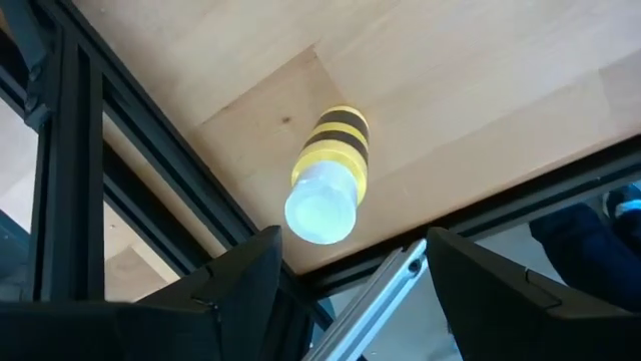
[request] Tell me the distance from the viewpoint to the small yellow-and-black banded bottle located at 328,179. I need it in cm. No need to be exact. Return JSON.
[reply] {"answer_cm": 12}
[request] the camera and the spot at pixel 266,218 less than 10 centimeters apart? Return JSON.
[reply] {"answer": false}
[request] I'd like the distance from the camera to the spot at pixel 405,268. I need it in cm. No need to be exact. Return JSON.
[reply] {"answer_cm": 22}
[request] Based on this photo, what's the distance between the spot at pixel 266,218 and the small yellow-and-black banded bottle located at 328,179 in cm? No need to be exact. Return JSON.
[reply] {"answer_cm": 14}
